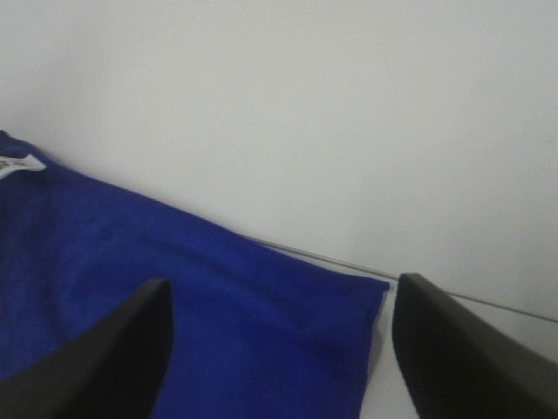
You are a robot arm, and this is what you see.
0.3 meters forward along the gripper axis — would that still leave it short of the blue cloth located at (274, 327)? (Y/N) N
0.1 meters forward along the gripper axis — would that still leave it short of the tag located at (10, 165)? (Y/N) Y
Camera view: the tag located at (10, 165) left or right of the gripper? left
